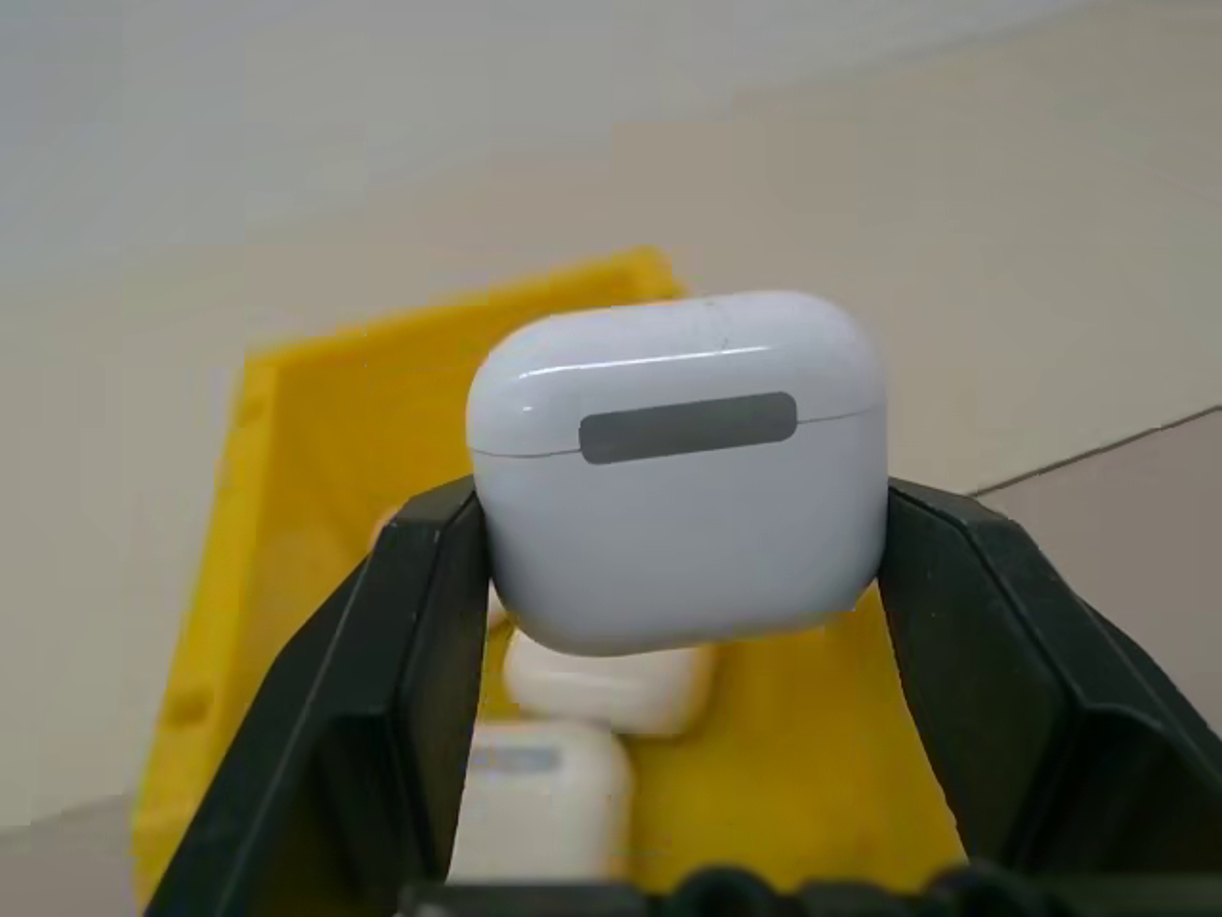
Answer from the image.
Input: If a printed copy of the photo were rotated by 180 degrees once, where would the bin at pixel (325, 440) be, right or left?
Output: right
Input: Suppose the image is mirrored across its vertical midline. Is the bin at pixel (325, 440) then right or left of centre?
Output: right
